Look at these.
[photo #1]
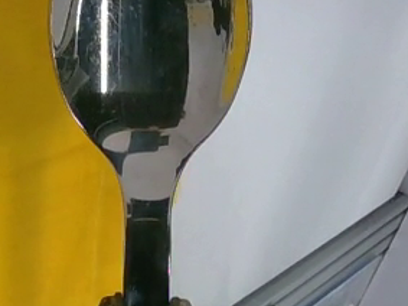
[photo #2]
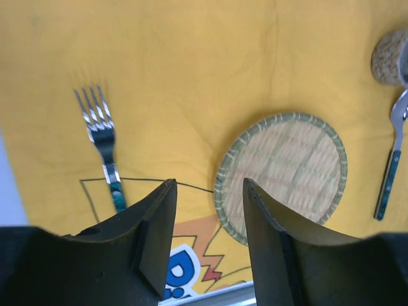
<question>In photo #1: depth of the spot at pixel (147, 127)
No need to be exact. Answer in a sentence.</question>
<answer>The spot at pixel (147, 127) sits about 12cm away.</answer>
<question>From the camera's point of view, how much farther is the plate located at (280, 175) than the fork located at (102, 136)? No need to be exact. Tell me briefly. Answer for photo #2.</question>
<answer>by 6cm</answer>
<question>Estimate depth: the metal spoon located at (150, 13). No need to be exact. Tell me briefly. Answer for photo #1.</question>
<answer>12cm, roughly.</answer>
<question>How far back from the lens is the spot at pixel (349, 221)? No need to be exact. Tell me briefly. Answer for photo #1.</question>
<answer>54cm, roughly.</answer>
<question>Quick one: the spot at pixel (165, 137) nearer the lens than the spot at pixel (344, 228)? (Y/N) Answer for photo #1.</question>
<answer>Y</answer>
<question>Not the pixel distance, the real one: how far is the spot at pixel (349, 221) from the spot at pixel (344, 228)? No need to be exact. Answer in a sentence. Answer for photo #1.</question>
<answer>I'd say 1cm.</answer>
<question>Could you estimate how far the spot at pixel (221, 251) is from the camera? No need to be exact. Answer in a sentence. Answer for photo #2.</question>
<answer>I'd say 33cm.</answer>
